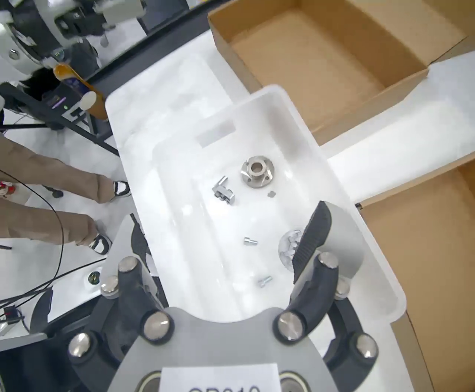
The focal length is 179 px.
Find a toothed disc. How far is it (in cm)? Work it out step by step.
Position in the image: (286, 248)
Edges: (284, 266), (292, 230)
Size in the image = √((292 - 284)² + (266 - 230)²) = 37 px
Real size ≈ 5.7 cm
Distance from the camera = focal length × real size / size in the image = 179 × 5.7 / 37 = 27.6 cm
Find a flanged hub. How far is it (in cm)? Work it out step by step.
Position in the image: (254, 172)
Edges: (241, 175), (273, 168)
Size in the image = √((273 - 241)² + (175 - 168)²) = 33 px
Real size ≈ 5.7 cm
Distance from the camera = focal length × real size / size in the image = 179 × 5.7 / 33 = 30.9 cm
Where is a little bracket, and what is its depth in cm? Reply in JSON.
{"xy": [224, 190], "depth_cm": 31.1}
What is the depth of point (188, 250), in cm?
31.5
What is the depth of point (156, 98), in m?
0.40
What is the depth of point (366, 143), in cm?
28.6
